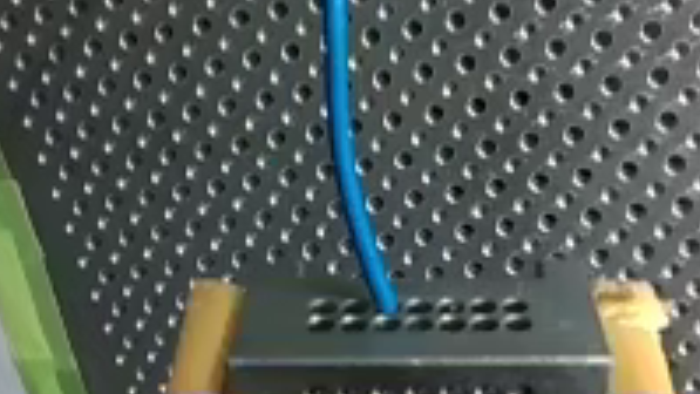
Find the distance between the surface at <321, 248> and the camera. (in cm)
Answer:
It's roughly 52.1 centimeters from the lens.
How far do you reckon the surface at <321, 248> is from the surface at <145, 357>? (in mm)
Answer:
I'd say 131 millimeters.
